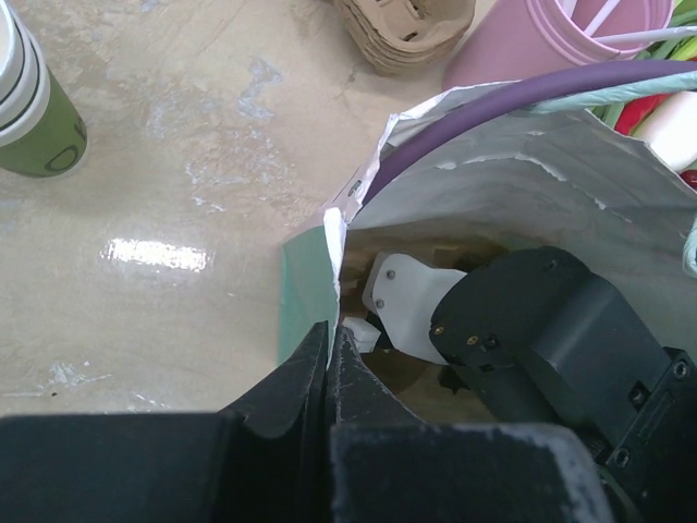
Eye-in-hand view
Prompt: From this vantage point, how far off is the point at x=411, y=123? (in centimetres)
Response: 13.2 cm

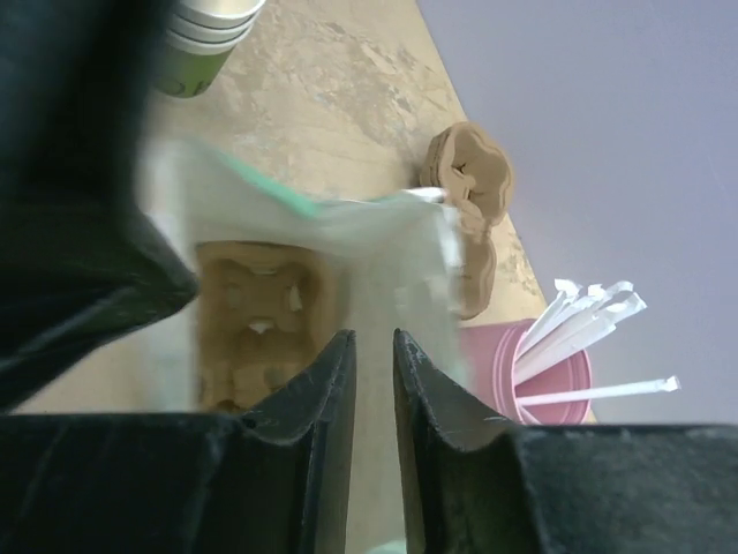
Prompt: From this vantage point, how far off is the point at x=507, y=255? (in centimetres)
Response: 60.4 cm

